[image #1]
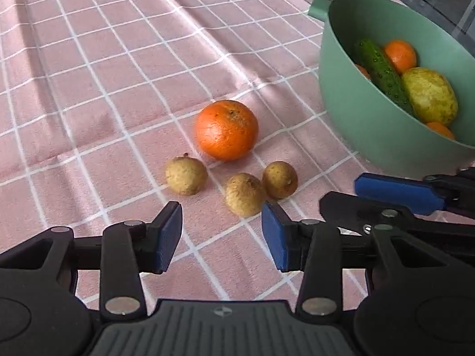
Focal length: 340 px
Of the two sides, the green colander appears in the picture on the right.
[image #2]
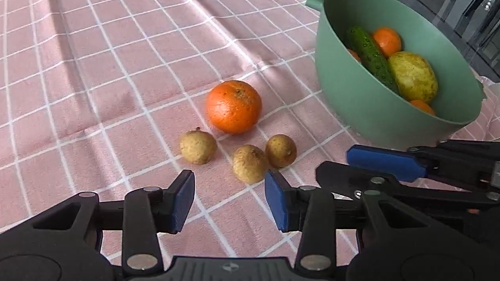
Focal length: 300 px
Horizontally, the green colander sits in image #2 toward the right.
